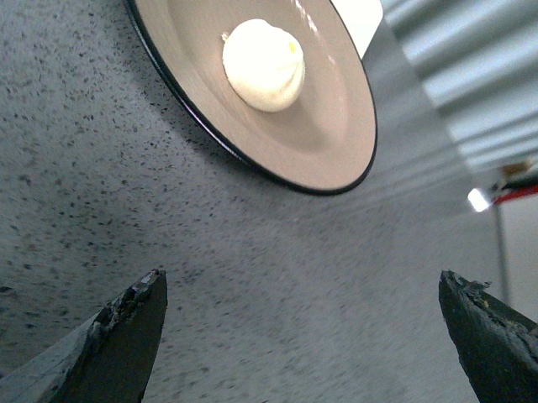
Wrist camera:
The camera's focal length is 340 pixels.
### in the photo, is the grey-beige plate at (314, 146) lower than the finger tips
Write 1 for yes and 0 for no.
0

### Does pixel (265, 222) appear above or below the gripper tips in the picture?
above

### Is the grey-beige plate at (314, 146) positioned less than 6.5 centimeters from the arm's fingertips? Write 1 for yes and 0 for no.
0

